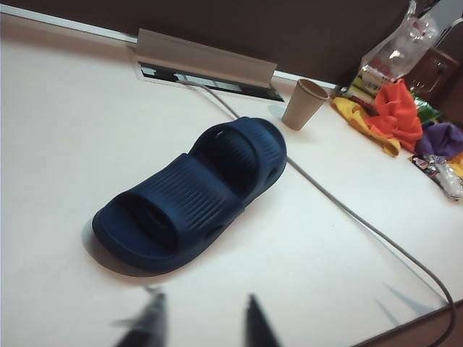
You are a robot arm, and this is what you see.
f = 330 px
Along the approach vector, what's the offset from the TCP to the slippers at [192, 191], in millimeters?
about 264 mm
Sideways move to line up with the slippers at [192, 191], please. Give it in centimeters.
left: 4.7 cm
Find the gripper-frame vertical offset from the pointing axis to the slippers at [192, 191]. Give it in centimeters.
down: 12.7 cm
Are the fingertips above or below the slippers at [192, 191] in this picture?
below
